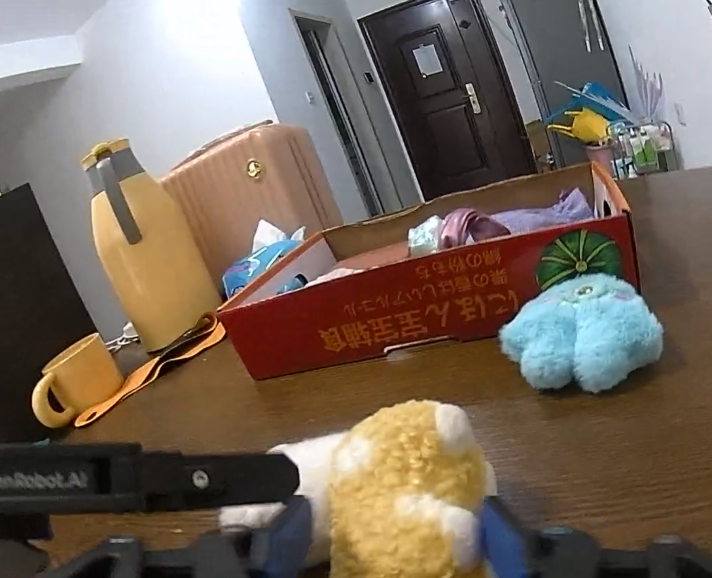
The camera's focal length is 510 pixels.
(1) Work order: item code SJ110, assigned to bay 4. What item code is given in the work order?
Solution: The item code is SJ110.
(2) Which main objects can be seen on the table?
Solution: Soft toys, cardboard box, mug, jug, strap, tissue pack
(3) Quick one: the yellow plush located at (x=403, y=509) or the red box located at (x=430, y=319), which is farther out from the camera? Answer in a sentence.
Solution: Comparing the red box located at (x=430, y=319) with the yellow plush located at (x=403, y=509), the object at greater depth is the red box.
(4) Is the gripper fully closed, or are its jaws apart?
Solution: Its jaws are apart, with a soft toy between them.
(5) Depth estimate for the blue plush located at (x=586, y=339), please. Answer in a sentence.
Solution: The photo places the blue plush located at (x=586, y=339) at a depth of 245 millimeters.
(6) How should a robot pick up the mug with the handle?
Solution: Grip it firmly by the handle or the sides and keep it upright in case there is liquid inside.
